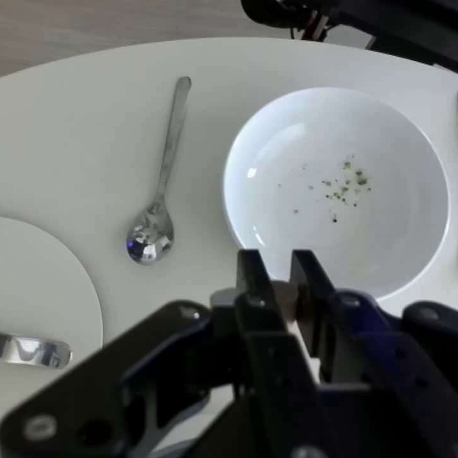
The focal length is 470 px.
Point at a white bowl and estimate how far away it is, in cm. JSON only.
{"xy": [326, 135], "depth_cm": 41.0}
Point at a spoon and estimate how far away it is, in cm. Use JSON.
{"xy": [151, 236], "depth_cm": 38.5}
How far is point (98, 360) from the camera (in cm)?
10.2
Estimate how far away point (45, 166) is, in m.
0.419
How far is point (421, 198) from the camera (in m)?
0.383
